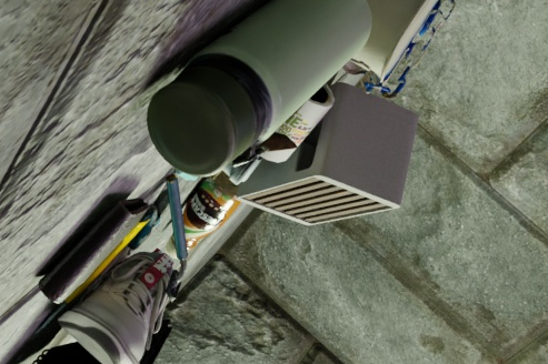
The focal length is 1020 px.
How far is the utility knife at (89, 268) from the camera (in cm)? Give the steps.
Opposite edges: (154, 214), (43, 326)
Real span across the line of sight: about 16.1 cm
Apparent span = sqrt((154 - 43)^2 + (326 - 214)^2) = 158 px
Depth = focal length * real span / apparent span = 1020 * 16.1 / 158 = 103.9 cm
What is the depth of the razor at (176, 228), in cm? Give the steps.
Opposite edges: (171, 174), (178, 292)
Real span across the line of sight: about 12.4 cm
Apparent span = sqrt((178 - 171)^2 + (292 - 174)^2) = 118 px
Depth = focal length * real span / apparent span = 1020 * 12.4 / 118 = 107.2 cm
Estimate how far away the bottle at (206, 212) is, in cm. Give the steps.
Opposite edges: (172, 236), (235, 185)
Real span across the line of sight: about 11.1 cm
Apparent span = sqrt((235 - 172)^2 + (236 - 185)^2) = 81 px
Depth = focal length * real span / apparent span = 1020 * 11.1 / 81 = 139.8 cm
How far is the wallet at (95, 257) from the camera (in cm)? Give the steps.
Opposite edges: (144, 201), (49, 299)
Real span across the line of sight: about 11.8 cm
Apparent span = sqrt((144 - 49)^2 + (299 - 201)^2) = 136 px
Depth = focal length * real span / apparent span = 1020 * 11.8 / 136 = 88.5 cm
